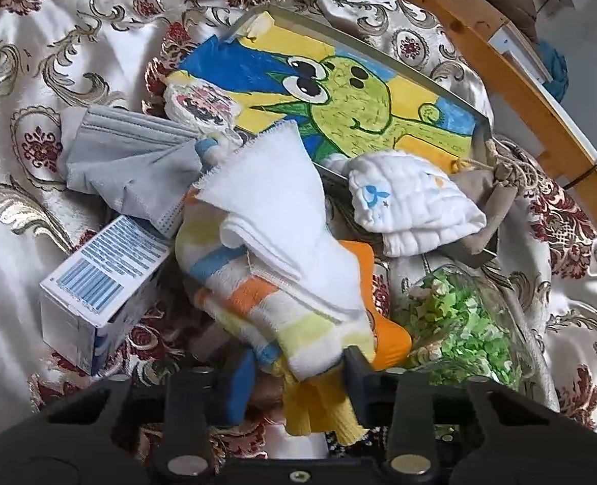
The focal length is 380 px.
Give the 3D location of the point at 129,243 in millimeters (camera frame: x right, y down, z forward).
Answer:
(-88, 0, 183)

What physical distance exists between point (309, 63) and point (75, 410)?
0.466 meters

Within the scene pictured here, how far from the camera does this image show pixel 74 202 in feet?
0.691

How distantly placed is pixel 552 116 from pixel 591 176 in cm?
11.7

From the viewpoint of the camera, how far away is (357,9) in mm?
589

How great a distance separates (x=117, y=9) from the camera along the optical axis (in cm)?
36.3

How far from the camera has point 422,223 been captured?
0.302 m

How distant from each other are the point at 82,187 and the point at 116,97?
0.138 m

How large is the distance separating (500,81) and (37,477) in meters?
0.721

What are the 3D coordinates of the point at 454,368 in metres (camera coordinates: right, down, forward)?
(0.111, 0.088, 0.242)

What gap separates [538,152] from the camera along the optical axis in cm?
52.2

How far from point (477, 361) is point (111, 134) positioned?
296 millimetres

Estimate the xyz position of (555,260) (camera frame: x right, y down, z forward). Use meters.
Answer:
(0.327, 0.019, 0.401)

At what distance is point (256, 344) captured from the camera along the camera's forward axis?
0.153 metres

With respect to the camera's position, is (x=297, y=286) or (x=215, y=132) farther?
(x=215, y=132)

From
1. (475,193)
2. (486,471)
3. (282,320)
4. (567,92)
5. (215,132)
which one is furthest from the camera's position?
(567,92)

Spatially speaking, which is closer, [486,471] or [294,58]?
[486,471]

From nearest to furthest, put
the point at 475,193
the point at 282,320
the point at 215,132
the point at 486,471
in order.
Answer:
the point at 486,471 → the point at 282,320 → the point at 215,132 → the point at 475,193

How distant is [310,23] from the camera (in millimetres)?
455

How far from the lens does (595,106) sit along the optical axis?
203.8 centimetres

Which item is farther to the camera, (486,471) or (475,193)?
(475,193)

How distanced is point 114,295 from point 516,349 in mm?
318

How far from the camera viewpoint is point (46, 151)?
217 millimetres
